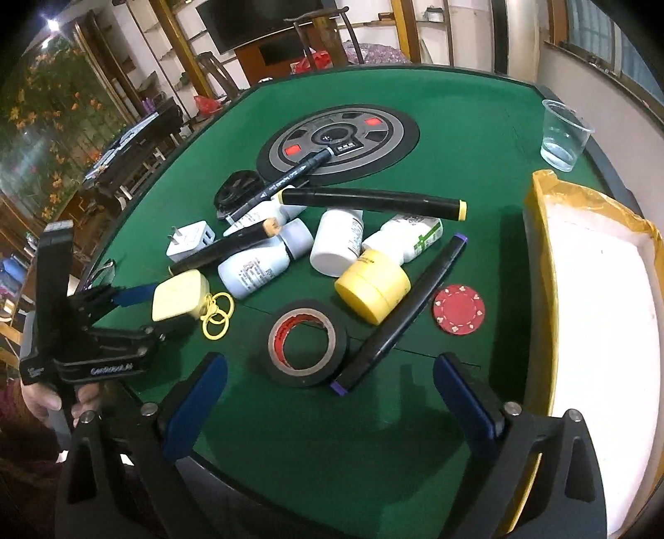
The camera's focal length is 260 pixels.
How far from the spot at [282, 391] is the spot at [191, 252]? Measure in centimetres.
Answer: 17
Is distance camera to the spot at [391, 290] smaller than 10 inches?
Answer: Yes
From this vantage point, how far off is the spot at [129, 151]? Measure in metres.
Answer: 1.14
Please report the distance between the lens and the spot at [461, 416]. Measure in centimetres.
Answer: 8
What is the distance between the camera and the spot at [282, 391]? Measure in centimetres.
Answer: 17
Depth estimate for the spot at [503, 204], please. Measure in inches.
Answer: 8
